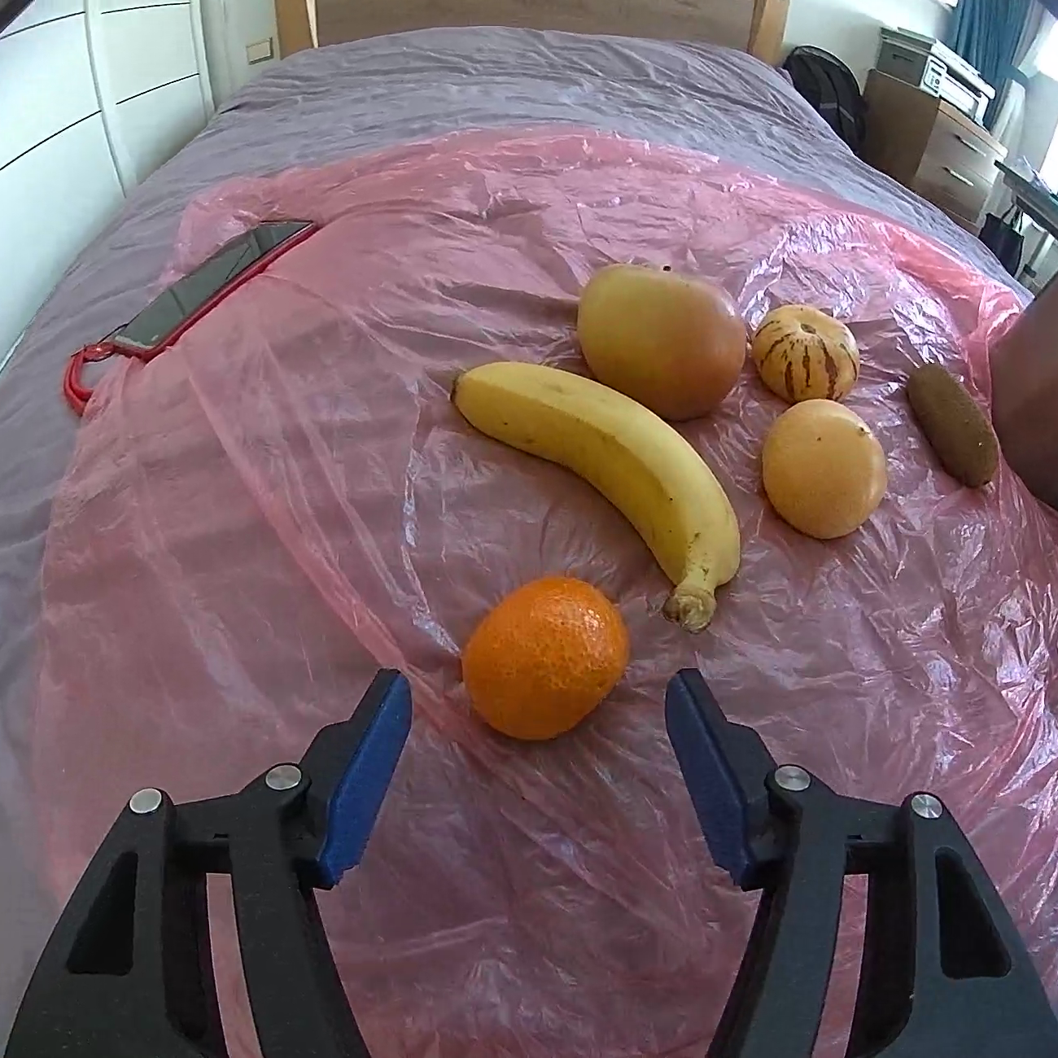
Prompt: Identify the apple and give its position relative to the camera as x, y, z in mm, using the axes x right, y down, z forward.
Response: (48, -77, 172)

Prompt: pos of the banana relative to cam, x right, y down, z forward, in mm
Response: (26, -30, 160)

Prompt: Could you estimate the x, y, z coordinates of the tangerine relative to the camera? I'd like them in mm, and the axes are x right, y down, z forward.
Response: (4, 25, 116)

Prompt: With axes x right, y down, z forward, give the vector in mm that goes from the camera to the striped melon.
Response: (118, -85, 184)

